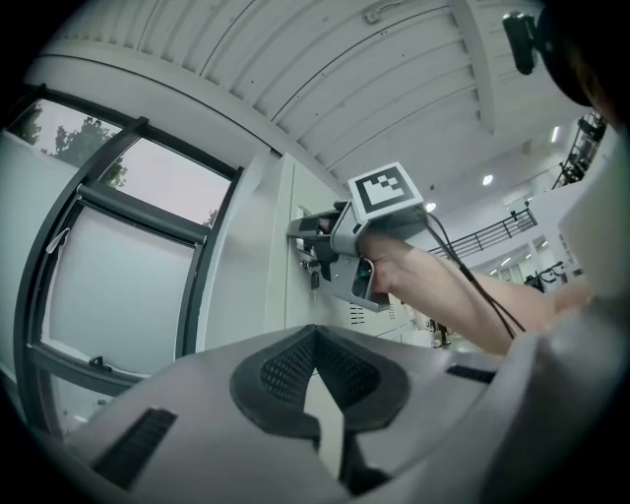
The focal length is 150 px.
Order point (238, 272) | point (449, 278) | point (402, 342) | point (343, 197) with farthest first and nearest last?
point (343, 197)
point (402, 342)
point (238, 272)
point (449, 278)

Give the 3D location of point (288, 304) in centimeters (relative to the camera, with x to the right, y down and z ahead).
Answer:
(-3.6, 7.6, 20.7)

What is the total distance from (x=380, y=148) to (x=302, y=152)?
2.551ft

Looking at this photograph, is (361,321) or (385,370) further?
(361,321)

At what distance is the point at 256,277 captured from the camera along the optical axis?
0.732 ft

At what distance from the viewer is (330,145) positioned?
4.106 feet

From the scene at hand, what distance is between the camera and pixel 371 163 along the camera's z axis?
1411 mm

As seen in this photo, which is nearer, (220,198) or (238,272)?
(238,272)

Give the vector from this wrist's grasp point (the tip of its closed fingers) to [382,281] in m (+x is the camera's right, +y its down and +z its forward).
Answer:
(0.068, -0.021, 0.046)

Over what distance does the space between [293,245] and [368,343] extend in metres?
0.201

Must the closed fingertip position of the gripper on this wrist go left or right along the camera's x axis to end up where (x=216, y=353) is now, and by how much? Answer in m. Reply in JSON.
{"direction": "left", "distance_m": 0.059}

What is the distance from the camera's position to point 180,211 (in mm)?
721

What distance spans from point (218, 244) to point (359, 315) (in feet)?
2.584

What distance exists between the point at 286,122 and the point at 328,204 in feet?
3.978

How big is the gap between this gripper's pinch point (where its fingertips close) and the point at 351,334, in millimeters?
25

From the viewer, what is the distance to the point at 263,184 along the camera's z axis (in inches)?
15.11

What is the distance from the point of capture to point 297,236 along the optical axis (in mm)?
221

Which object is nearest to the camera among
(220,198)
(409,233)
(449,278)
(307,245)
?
(449,278)

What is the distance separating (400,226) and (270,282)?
0.179 meters

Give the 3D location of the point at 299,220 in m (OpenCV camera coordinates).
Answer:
(-0.021, -0.049, 0.220)

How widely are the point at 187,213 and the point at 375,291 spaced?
1086mm

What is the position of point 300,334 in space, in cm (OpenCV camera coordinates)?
(-0.9, 5.6, 9.3)

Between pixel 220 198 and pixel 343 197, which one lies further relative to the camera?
pixel 343 197

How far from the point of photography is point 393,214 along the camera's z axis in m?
0.133

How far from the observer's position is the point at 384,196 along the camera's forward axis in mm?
138

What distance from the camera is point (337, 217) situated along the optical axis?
0.181 m

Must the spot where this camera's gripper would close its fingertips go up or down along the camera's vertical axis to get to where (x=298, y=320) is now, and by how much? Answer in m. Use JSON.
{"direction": "down", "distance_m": 0.048}
